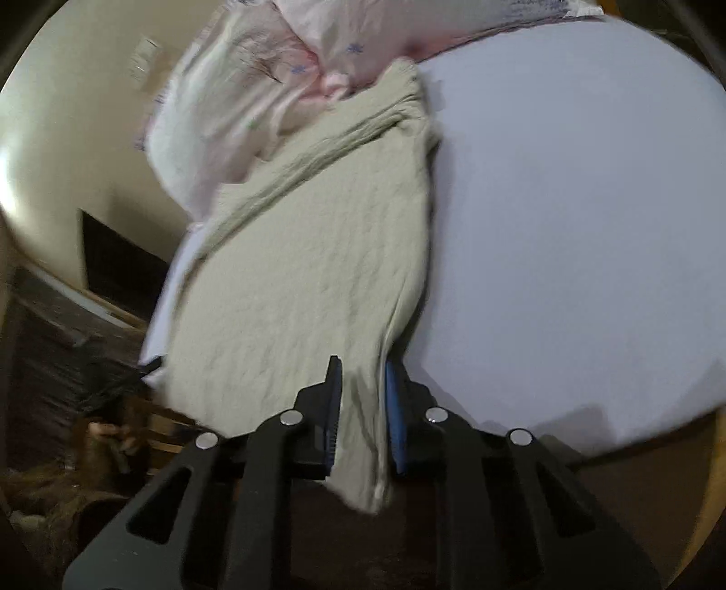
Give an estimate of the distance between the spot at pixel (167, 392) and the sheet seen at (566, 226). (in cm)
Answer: 41.9 centimeters.
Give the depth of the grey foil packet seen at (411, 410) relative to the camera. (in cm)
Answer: Grey foil packet not found.
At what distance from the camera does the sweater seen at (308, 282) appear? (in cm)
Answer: 18.0 centimeters.
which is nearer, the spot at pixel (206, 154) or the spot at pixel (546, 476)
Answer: The spot at pixel (546, 476).
